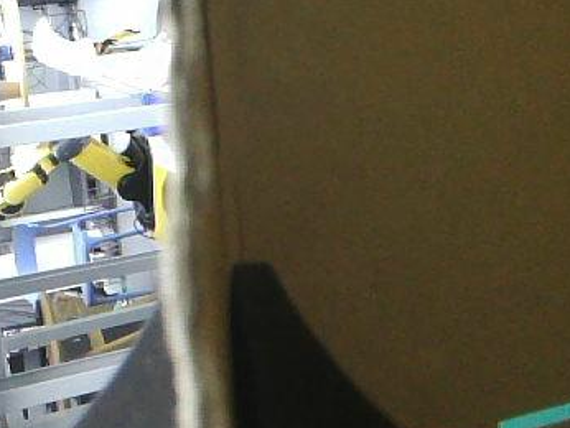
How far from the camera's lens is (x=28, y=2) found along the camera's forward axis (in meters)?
4.23

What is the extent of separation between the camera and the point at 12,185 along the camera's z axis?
3344 mm

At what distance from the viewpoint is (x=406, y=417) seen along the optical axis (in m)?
0.18

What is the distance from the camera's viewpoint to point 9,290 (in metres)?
1.85

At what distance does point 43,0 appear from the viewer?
13.964ft

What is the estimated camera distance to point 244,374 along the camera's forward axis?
93 millimetres

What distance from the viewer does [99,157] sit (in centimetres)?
339.0

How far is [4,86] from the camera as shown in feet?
12.49

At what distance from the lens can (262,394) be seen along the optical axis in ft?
0.28
